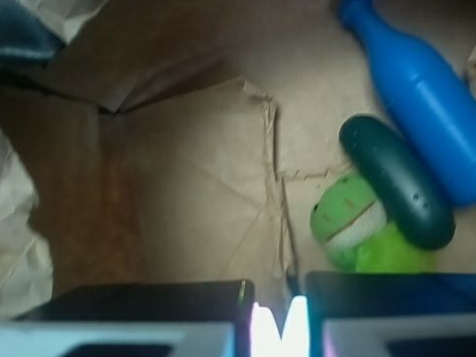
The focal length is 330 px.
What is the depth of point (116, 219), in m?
0.19
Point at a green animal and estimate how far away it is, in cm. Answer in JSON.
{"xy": [356, 234], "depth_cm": 14.1}
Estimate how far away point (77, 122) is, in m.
0.16
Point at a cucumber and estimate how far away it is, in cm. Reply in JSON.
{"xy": [416, 202], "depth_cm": 13.7}
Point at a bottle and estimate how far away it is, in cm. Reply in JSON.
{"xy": [431, 105], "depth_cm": 13.5}
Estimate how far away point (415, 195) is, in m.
0.14
